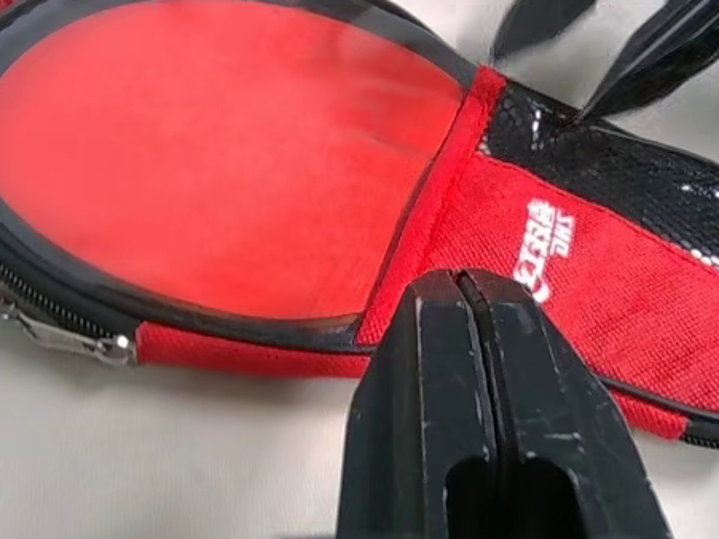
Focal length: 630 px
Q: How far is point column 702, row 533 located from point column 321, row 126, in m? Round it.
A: Around 0.17m.
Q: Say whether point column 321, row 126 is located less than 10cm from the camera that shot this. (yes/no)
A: no
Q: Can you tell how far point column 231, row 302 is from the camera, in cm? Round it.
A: The depth is 16cm.
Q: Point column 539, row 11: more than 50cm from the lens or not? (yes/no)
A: no
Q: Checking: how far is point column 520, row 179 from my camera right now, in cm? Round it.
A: I'd say 20cm.
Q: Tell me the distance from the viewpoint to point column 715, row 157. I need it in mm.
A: I'd say 263mm.
